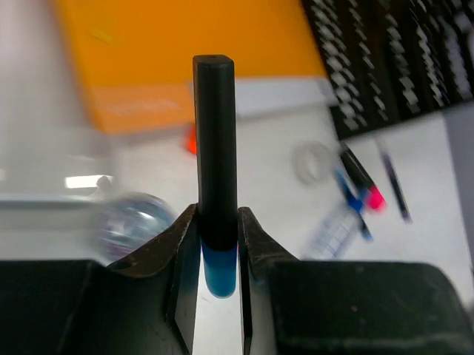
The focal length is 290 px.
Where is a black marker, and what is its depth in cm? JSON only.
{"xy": [213, 133], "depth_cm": 10.6}
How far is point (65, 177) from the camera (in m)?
0.244
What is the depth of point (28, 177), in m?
0.231
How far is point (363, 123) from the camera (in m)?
0.402
